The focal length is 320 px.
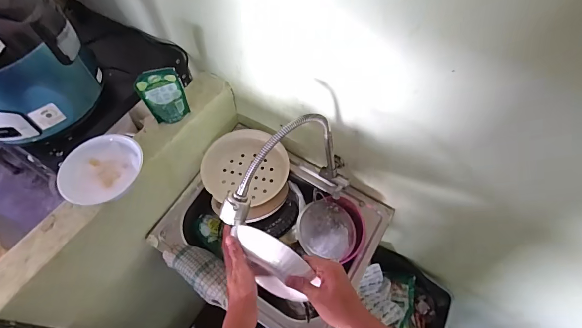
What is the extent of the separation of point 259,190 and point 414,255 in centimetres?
52.7

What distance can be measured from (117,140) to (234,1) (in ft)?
1.204

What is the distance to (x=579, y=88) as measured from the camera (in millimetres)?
590

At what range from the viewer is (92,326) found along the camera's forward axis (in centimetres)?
76.4

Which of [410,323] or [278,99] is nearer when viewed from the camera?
[278,99]

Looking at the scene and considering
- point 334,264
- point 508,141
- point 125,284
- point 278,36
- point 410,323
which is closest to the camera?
point 334,264

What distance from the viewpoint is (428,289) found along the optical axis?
39.46 inches

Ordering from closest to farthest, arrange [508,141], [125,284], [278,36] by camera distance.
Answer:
[278,36]
[508,141]
[125,284]

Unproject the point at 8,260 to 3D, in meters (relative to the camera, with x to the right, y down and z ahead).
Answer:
(-0.518, 0.177, 0.591)

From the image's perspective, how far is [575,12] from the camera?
0.605 meters

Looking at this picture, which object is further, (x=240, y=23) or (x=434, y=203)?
(x=434, y=203)

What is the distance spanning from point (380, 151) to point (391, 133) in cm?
5.8

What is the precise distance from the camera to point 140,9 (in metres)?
0.776

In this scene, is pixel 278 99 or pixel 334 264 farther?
pixel 278 99

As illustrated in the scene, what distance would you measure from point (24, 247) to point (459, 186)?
2.728ft

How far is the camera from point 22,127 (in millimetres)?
591

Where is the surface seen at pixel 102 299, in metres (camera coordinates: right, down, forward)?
(-0.447, 0.320, 0.763)

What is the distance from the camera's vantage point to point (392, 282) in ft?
3.450

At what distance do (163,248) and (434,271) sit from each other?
0.782 metres

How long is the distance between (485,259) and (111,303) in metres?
0.945

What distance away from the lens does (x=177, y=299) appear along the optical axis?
118.1 cm

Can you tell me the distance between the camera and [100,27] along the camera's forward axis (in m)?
0.964

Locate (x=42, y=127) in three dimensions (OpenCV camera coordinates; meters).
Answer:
(-0.466, -0.069, 0.605)
